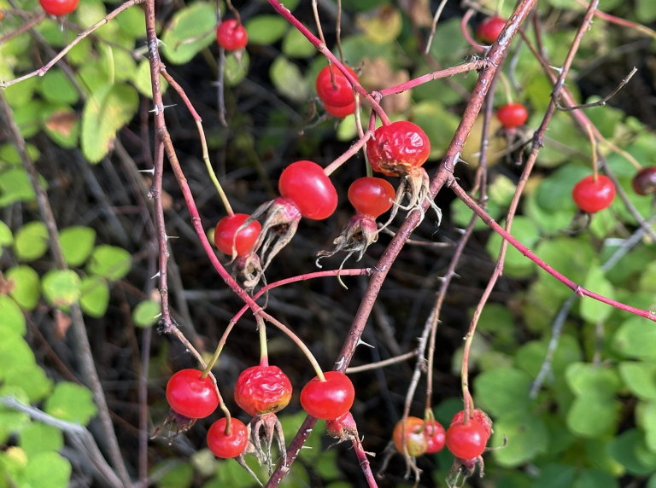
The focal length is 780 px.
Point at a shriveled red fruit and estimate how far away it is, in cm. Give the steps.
Pixel: (398, 148)
Endpoints: (367, 157), (428, 141)
Size in the image = √((428 − 367)² + (157 − 141)²) = 63 px
Physical size ≈ 1.4 cm
Depth = focal length × physical size ÷ size in the image = 780 × 1.4 ÷ 63 = 17.3 cm
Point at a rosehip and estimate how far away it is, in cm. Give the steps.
Pixel: (262, 390)
Endpoints: (235, 393), (290, 386)
Size in the image = √((290 − 235)² + (393 − 386)²) = 55 px
Physical size ≈ 1.3 cm
Depth = focal length × physical size ÷ size in the image = 780 × 1.3 ÷ 55 = 18.4 cm
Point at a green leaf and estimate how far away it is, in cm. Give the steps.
Pixel: (106, 119)
Endpoints: (84, 156), (125, 84)
Size in the image = √((125 − 84)² + (156 − 84)²) = 83 px
Physical size ≈ 2.9 cm
Depth = focal length × physical size ÷ size in the image = 780 × 2.9 ÷ 83 = 27.3 cm
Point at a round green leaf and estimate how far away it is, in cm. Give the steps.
Pixel: (71, 403)
Endpoints: (49, 397), (97, 410)
Size in the image = √((97 − 49)² + (410 − 397)²) = 50 px
Physical size ≈ 1.9 cm
Depth = focal length × physical size ÷ size in the image = 780 × 1.9 ÷ 50 = 29.6 cm
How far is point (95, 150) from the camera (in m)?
0.266
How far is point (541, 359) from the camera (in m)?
0.295
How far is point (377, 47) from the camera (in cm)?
31.7
